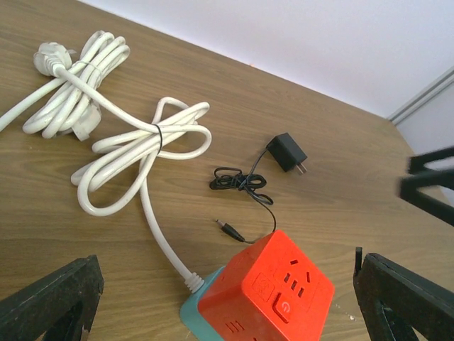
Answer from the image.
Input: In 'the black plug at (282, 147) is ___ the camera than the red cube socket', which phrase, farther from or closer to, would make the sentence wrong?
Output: closer to
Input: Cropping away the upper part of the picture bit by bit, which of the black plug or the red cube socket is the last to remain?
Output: the red cube socket
